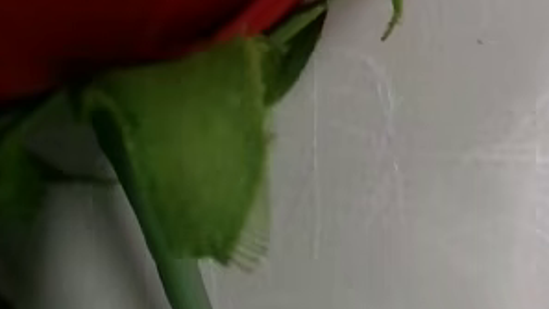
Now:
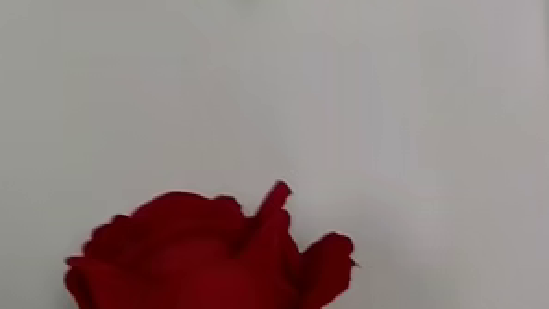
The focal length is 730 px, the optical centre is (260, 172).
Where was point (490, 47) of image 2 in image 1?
out of view
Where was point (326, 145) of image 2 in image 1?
out of view
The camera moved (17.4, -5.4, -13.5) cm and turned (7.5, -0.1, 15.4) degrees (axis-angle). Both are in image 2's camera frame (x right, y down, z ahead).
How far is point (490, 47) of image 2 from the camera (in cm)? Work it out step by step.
Same point in image 1: out of view, so can't triangulate
Depth ≈ 24.7 cm
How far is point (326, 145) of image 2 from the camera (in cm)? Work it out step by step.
Same point in image 1: out of view, so can't triangulate
Depth ≈ 24.5 cm
